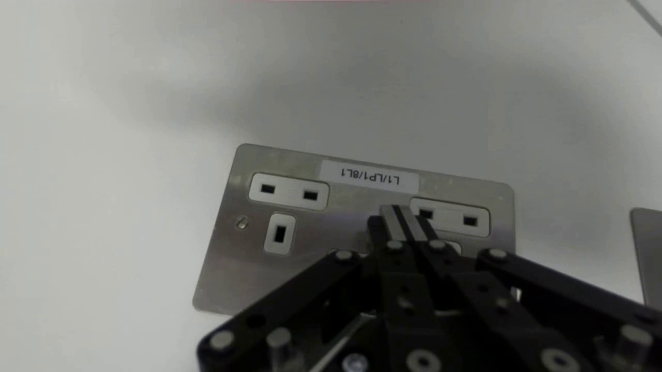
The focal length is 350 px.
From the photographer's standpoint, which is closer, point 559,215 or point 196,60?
point 559,215

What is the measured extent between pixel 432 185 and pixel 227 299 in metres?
0.114

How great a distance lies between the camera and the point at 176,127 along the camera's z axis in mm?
195

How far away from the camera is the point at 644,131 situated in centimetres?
19.8

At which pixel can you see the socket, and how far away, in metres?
(331,228), 0.173 metres

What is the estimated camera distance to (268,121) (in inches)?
7.77

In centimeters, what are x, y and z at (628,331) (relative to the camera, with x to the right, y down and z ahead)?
(7.4, 3.6, 8.7)

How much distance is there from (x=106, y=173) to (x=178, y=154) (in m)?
0.037

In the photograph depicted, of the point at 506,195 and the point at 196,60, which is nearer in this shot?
the point at 506,195

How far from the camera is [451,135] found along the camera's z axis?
196 mm

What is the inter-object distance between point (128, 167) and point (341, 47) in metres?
0.140

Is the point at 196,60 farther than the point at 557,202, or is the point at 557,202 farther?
the point at 196,60

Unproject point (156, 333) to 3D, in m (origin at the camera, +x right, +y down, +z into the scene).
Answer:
(-0.074, 0.065, 0.156)

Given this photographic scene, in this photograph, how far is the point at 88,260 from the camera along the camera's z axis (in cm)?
16.7

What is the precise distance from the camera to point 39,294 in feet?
0.529

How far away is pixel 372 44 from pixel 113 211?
17.3cm

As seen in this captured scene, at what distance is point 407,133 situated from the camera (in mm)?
196

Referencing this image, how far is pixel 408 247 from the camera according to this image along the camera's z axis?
0.126 m
